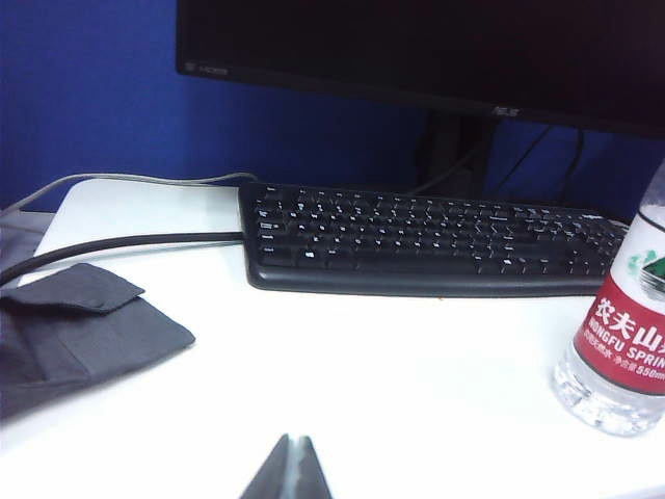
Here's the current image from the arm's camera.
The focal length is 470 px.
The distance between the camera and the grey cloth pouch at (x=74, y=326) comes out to 26 cm.
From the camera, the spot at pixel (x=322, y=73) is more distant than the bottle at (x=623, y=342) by 14 cm.
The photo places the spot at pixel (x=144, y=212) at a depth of 44 cm.
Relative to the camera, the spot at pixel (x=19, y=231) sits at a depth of 46 cm.
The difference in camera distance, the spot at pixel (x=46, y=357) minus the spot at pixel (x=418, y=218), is -21 cm.
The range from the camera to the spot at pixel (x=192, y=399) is 25 cm.
